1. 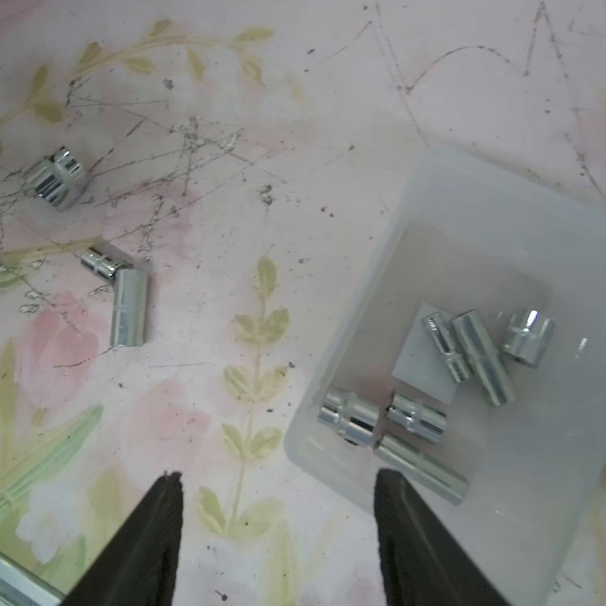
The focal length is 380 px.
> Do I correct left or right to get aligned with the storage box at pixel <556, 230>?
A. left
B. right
B
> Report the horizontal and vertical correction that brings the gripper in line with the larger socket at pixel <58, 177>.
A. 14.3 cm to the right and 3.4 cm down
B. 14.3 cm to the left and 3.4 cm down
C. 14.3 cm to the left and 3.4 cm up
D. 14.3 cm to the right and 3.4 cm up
C
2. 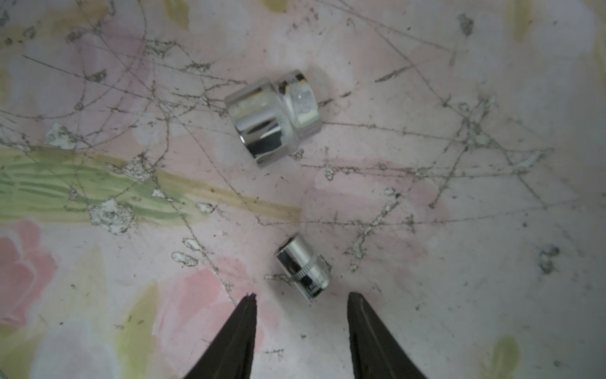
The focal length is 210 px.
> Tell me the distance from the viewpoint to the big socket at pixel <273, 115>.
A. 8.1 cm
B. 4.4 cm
A
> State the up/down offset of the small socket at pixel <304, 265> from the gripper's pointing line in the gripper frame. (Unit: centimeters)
1.4 cm up
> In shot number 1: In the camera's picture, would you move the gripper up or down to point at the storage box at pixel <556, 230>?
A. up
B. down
A
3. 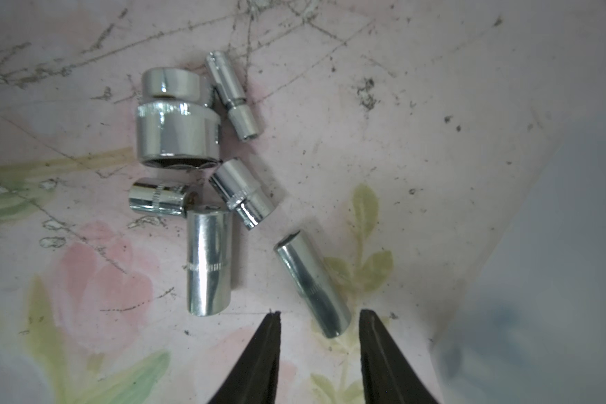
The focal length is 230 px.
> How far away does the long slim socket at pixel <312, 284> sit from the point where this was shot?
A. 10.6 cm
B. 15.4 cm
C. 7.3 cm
A
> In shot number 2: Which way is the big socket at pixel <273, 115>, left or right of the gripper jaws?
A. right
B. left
B
